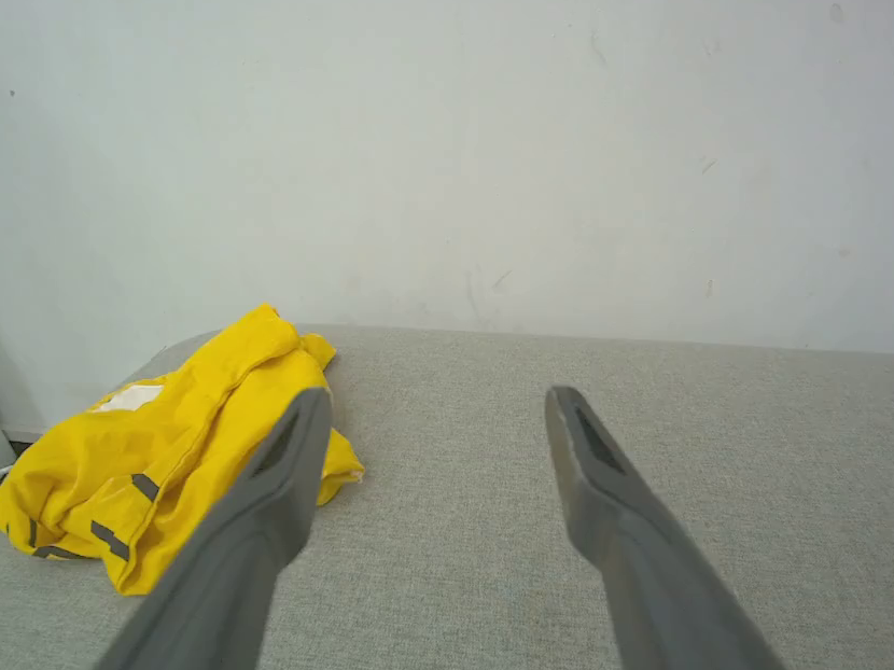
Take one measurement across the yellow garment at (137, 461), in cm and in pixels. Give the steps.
Actual size ≈ 20.1 cm
Edges: (56, 557), (271, 307)
Size in pixels = √((271 − 56)² + (557 − 307)²) = 330 px
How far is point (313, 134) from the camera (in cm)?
57.5
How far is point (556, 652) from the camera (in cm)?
22.3
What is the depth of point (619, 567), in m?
0.073
